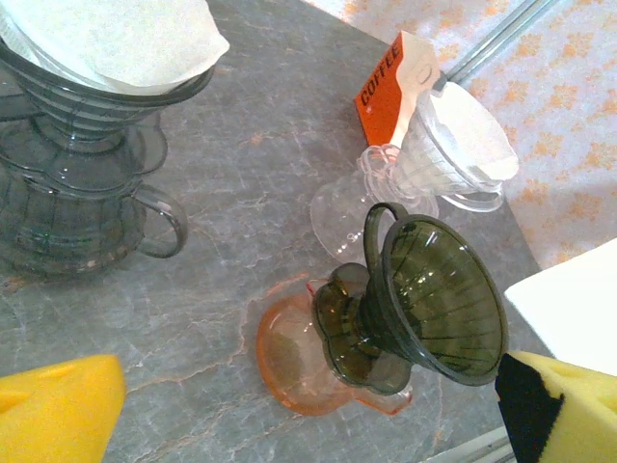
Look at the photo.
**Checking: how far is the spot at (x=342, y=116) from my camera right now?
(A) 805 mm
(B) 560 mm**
(B) 560 mm

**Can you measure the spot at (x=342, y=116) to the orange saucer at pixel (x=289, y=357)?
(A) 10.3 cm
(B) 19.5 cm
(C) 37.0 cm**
(C) 37.0 cm

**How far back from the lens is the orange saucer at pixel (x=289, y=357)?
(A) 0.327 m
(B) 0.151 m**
(A) 0.327 m

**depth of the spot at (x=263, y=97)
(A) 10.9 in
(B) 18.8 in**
(B) 18.8 in

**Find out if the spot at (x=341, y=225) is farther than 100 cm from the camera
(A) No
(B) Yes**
(A) No

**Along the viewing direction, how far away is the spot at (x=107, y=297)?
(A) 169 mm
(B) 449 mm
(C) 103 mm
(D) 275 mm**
(D) 275 mm

